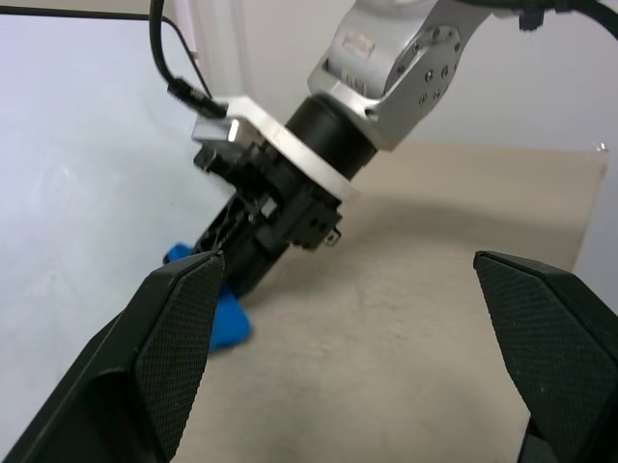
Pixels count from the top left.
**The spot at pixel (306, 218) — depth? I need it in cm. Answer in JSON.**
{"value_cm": 18.9}

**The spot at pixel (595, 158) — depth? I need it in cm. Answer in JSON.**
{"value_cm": 45.5}

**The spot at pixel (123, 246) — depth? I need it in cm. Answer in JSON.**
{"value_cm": 20.8}

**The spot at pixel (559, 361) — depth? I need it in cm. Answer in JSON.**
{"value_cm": 6.9}

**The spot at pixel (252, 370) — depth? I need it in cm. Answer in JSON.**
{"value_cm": 21.7}

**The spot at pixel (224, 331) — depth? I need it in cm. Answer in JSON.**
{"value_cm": 21.2}

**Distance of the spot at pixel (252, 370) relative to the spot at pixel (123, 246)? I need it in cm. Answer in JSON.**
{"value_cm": 10.0}

